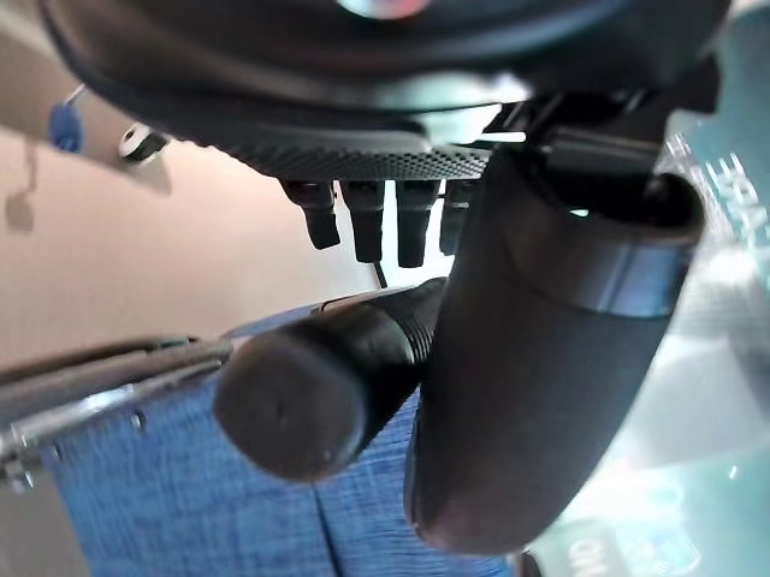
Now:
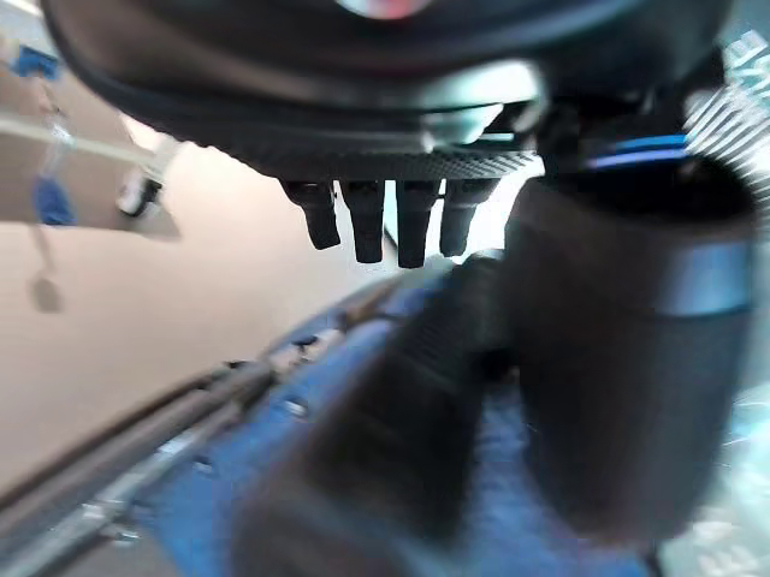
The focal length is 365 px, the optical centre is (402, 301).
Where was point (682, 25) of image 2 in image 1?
on the gripper
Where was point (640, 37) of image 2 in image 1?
on the gripper
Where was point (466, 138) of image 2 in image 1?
on the gripper
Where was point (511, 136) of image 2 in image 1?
on the gripper
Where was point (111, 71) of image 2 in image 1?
on the gripper
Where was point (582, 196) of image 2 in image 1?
on the gripper
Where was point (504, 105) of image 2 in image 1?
on the gripper
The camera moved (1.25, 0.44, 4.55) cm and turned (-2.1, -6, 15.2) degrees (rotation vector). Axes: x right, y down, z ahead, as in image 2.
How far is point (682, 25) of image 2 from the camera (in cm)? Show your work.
Same point in image 1: it moves with the camera, so can't triangulate
Estimated depth ≈ 4.3 cm
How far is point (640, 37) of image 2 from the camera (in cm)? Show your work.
Same point in image 1: it moves with the camera, so can't triangulate
Estimated depth ≈ 4.4 cm
